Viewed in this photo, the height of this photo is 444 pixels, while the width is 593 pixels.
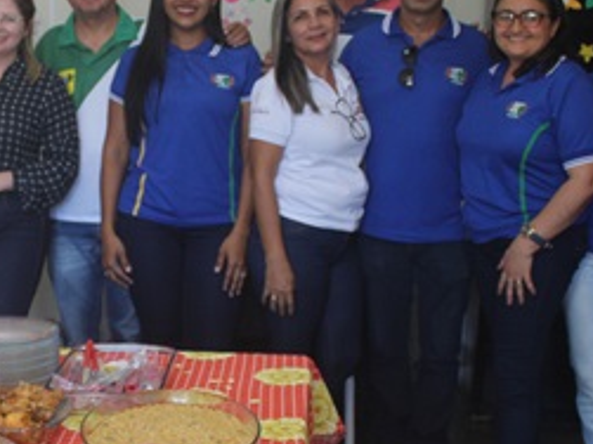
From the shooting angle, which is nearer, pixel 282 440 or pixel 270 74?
pixel 282 440

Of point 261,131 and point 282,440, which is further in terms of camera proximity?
point 261,131

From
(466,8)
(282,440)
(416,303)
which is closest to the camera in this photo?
(282,440)

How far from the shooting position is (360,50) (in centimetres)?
307

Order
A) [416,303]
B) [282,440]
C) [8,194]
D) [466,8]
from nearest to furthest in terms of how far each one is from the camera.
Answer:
[282,440]
[8,194]
[416,303]
[466,8]

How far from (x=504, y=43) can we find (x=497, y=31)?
4 cm

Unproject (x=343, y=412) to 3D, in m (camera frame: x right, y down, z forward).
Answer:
(0.13, 0.55, 3.30)

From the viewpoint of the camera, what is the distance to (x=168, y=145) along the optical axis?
2.98 metres

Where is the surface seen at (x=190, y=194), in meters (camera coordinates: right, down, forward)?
(-0.28, -0.07, 2.99)

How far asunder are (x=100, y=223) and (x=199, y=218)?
0.34 m

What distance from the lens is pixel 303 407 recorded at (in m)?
1.86

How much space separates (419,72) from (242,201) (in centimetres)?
57

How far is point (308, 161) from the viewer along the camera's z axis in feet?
9.73

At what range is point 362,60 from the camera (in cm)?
306

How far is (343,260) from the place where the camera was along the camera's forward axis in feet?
10.1

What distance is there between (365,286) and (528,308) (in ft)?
1.58

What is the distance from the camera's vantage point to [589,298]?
2.96 m

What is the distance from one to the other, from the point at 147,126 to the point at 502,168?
3.00ft

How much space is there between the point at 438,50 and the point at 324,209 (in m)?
0.51

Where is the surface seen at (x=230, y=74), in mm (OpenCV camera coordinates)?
(-176, -387, 2988)

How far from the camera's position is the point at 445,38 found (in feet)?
9.99

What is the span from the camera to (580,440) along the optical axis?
3.92m
